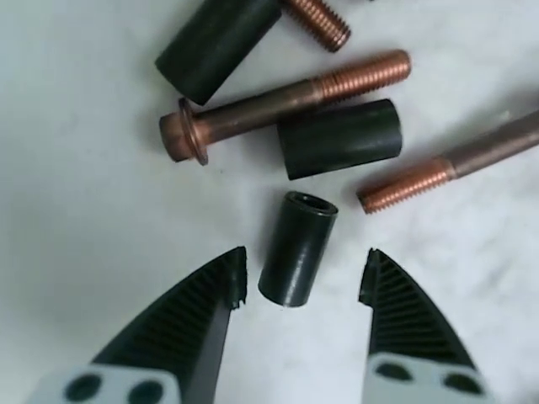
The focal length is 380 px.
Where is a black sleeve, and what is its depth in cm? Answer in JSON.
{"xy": [296, 248], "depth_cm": 12.6}
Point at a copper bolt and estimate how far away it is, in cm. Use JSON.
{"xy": [278, 104], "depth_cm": 11.7}
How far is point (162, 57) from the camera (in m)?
0.112
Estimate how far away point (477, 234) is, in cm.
13.7
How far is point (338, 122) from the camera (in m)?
0.115
